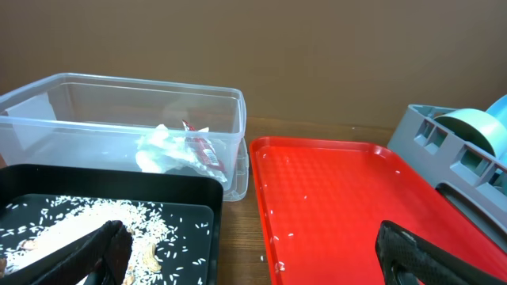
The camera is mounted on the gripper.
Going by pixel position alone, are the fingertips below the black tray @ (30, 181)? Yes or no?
yes
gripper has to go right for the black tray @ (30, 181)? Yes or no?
no
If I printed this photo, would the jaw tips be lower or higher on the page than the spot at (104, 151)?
lower
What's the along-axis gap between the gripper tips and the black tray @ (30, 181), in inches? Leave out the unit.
7.5
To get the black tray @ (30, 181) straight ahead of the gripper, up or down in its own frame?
down
